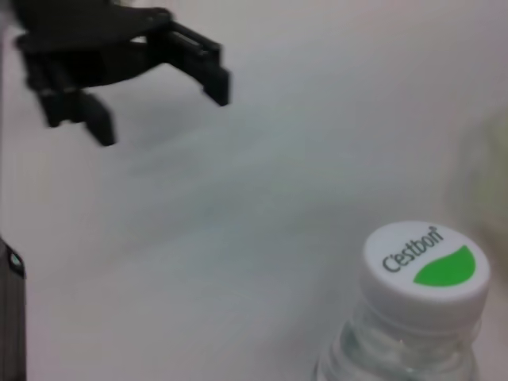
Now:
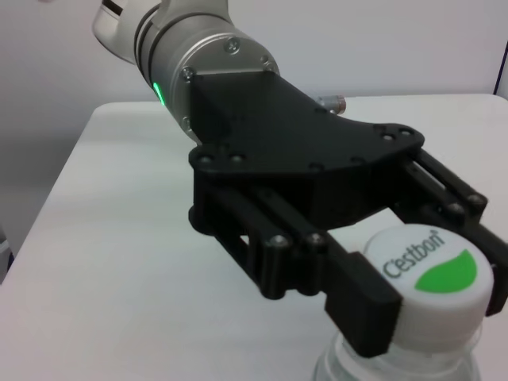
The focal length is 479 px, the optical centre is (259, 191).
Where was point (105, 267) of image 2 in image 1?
[78, 163]
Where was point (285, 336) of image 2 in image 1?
[248, 165]
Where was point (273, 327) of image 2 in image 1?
[237, 162]
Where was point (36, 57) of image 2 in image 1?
out of view
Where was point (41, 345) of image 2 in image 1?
[54, 237]
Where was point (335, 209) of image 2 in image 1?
moved
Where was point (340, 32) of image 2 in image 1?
out of view
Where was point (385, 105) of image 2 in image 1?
out of view
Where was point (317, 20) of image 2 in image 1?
out of view
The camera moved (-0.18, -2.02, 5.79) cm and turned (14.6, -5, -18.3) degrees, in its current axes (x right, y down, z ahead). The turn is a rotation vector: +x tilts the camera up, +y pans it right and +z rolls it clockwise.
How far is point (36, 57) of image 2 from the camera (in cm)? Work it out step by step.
Same point in image 1: out of view, so can't triangulate
Depth by eye ~ 65.9 cm
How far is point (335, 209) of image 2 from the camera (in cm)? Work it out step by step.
Same point in image 1: it moved, so can't triangulate
Depth by eye ~ 18.0 cm
